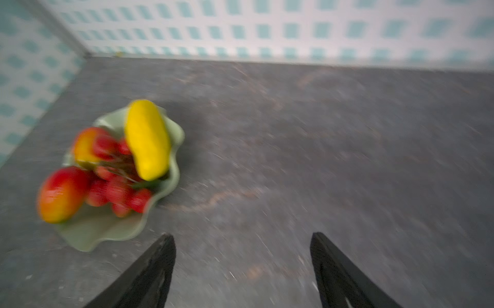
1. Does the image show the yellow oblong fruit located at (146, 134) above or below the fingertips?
Above
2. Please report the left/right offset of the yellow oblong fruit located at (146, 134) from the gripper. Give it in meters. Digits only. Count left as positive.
0.140
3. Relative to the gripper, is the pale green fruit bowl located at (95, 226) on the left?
Yes
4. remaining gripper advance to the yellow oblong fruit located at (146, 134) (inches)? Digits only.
7.0
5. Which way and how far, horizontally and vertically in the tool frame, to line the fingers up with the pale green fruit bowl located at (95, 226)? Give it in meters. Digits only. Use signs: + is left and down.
0.226, 0.136
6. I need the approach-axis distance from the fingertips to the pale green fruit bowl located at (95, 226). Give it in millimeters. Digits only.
128
